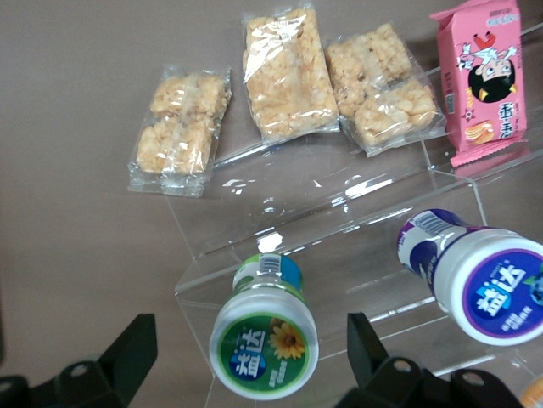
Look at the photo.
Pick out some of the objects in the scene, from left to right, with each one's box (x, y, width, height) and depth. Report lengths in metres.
wrapped rice cracker snack: [129, 65, 103, 132], 0.269 m
clear acrylic display stand: [168, 24, 375, 384], 0.322 m
white bottle green lid: [210, 265, 108, 135], 0.159 m
wrapped rice cracker snack: [243, 8, 96, 134], 0.271 m
wrapped rice cracker snack: [325, 23, 120, 133], 0.256 m
white bottle purple lid: [398, 209, 145, 136], 0.152 m
pink snack package: [430, 0, 97, 167], 0.232 m

